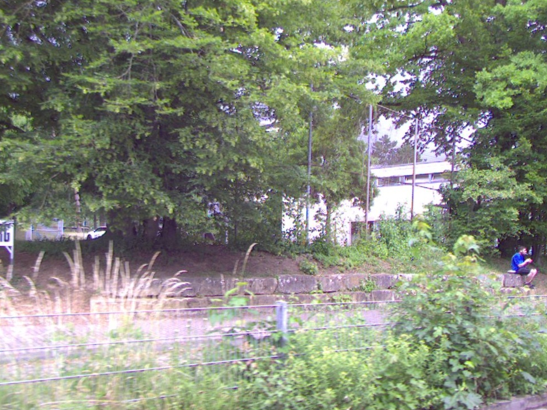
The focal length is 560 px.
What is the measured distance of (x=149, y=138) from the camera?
36.6 feet

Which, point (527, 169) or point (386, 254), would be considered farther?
point (527, 169)

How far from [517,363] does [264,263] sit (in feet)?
25.0

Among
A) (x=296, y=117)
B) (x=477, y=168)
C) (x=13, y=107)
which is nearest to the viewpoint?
(x=296, y=117)

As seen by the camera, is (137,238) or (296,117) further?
(137,238)

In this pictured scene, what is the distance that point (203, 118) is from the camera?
37.6ft

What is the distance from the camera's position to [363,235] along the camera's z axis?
16480 millimetres

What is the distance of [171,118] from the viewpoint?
11.6 m

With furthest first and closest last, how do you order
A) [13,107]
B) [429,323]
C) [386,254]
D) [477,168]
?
1. [477,168]
2. [386,254]
3. [13,107]
4. [429,323]

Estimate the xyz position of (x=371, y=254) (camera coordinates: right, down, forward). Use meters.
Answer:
(2.64, 1.34, 15.82)

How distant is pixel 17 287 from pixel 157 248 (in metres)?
3.35

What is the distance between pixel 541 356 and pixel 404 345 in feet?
6.31

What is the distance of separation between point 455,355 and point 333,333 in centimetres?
116

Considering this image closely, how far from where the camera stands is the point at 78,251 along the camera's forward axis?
1177cm

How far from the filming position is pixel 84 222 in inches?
388

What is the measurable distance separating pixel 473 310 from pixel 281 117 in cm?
552

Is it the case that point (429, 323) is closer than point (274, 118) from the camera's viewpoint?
Yes

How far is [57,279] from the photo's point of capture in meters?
10.5

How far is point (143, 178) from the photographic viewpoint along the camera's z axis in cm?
972

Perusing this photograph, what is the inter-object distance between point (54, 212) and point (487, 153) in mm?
14580

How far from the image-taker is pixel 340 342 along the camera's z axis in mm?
5303

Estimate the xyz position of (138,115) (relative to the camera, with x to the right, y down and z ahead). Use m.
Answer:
(-2.53, -1.60, 10.34)

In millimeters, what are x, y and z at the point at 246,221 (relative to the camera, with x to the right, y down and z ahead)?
(-601, 356, 12128)
